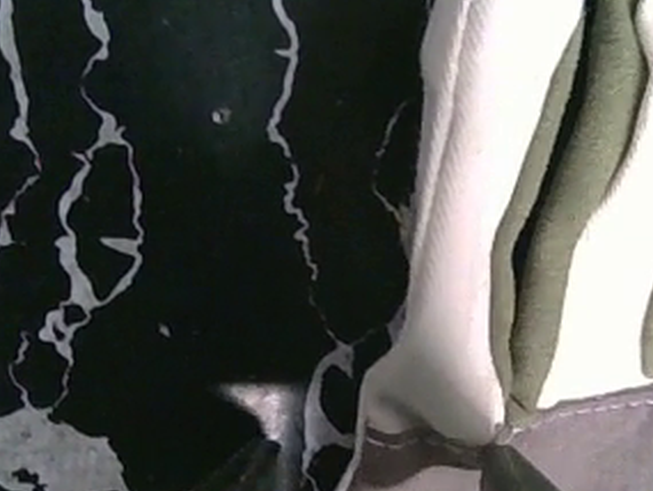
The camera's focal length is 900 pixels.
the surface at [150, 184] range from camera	0.126 m
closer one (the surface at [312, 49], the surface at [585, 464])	the surface at [312, 49]
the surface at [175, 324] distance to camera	0.134 m
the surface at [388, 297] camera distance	0.149 m
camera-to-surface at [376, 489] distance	0.149 m
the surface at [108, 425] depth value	0.135 m
